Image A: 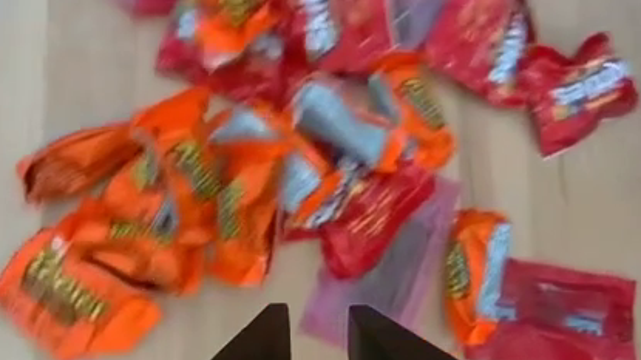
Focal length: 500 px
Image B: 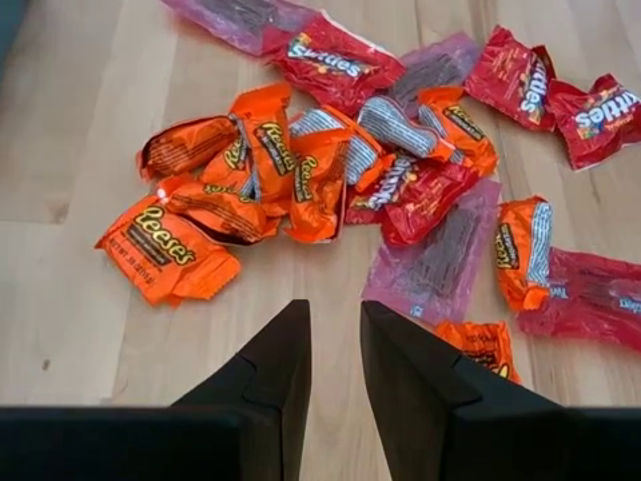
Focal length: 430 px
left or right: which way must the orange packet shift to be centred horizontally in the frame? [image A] Left
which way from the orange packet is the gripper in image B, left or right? Right
